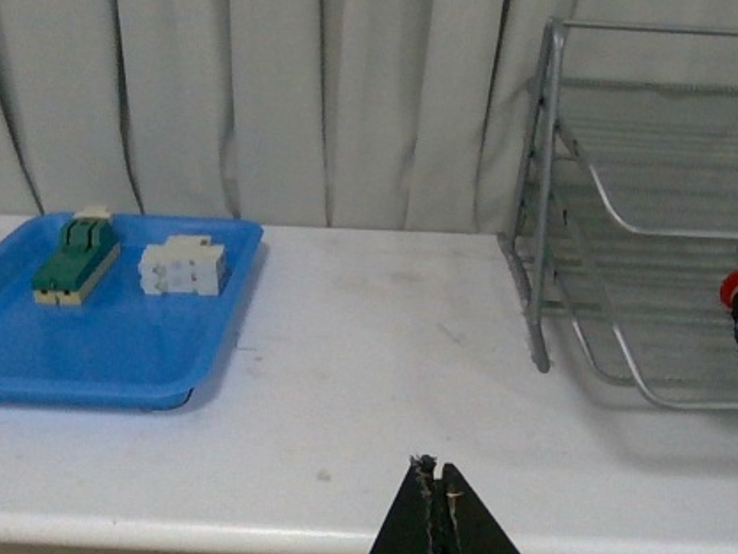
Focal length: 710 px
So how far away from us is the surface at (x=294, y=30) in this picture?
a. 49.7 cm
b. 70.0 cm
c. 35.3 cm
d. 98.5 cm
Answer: b
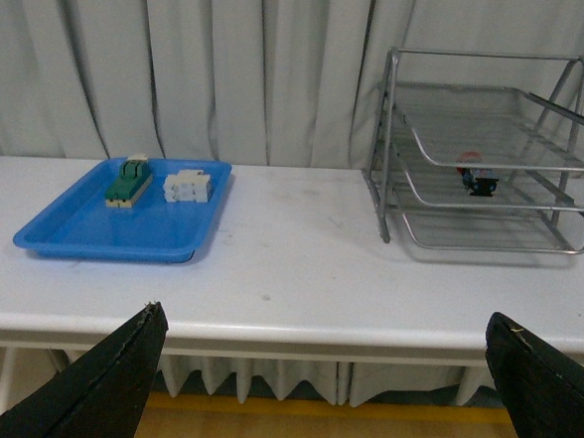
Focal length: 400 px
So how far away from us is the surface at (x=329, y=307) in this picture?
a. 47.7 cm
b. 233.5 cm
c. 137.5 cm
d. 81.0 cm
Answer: a
